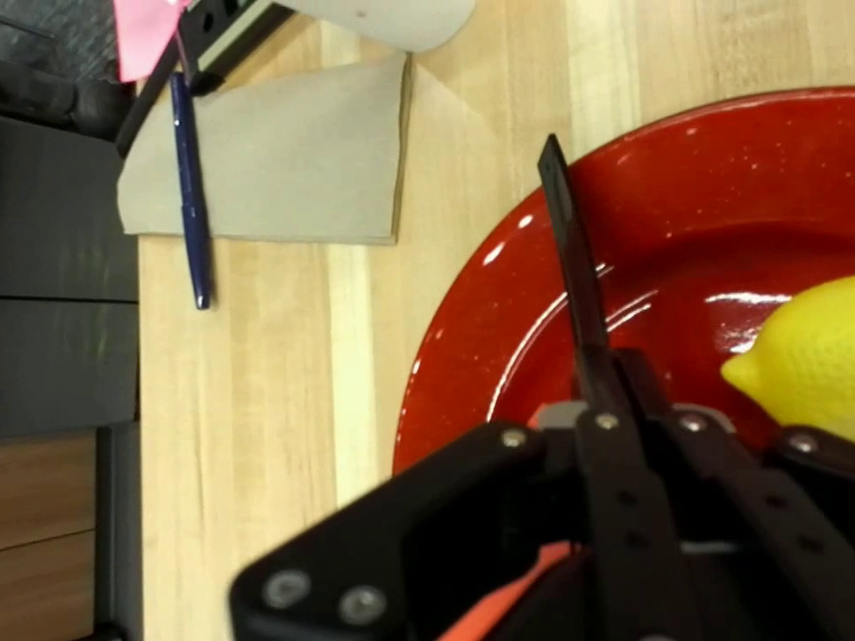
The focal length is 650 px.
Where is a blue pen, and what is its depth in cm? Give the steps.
Position in the image: (197, 232)
Edges: (178, 72), (205, 309)
Span in pixels = √((205 - 178)² + (309 - 72)²) = 239 px
Physical span ≈ 14.2 cm
Depth = focal length × physical span / span in pixels = 650 × 14.2 / 239 = 38.6 cm
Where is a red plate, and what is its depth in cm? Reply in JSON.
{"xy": [778, 192], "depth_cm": 18.4}
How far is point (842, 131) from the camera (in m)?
0.172
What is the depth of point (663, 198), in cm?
19.9
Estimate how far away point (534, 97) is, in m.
0.248
